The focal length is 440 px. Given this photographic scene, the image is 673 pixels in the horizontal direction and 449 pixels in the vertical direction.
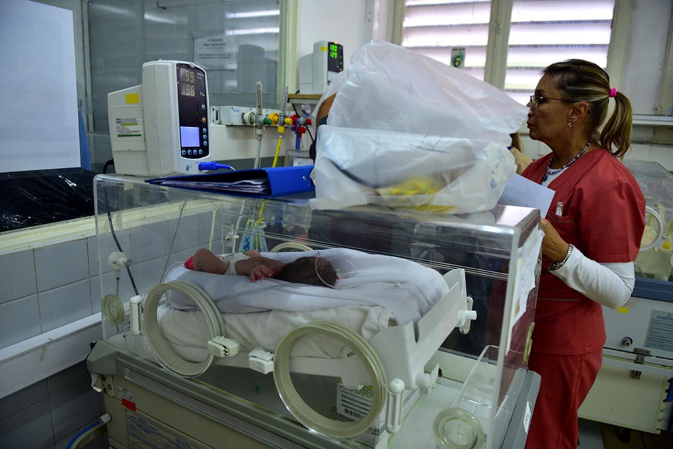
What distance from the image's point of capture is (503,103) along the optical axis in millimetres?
746

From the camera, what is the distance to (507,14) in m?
3.28

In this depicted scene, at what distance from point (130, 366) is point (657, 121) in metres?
3.18

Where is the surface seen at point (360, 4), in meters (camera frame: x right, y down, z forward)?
(0.18, -1.67, 3.34)

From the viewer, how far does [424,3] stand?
3588mm

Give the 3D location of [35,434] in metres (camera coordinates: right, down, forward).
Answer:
(-0.98, 0.68, 1.44)

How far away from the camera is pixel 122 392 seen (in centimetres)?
118

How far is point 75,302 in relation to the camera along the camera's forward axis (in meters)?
1.48

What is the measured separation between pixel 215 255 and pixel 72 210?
0.77 meters

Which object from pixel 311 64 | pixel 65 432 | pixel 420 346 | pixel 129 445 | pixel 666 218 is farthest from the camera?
pixel 311 64

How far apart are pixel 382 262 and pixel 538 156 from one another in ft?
8.57

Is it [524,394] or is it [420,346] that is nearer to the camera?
[420,346]

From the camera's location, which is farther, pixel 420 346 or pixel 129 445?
pixel 129 445

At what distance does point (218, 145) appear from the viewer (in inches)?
85.8

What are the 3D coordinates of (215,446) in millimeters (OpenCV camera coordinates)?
(-275, 504, 1000)

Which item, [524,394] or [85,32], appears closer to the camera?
[524,394]

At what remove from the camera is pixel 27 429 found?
55.5 inches

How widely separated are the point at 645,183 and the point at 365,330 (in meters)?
2.16

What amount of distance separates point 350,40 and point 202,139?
211cm

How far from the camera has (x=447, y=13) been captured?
3.53 m

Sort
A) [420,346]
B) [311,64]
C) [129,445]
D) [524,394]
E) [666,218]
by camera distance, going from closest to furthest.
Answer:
[420,346]
[524,394]
[129,445]
[666,218]
[311,64]

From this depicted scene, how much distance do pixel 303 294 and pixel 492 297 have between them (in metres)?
0.38

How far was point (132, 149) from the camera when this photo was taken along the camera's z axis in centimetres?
140
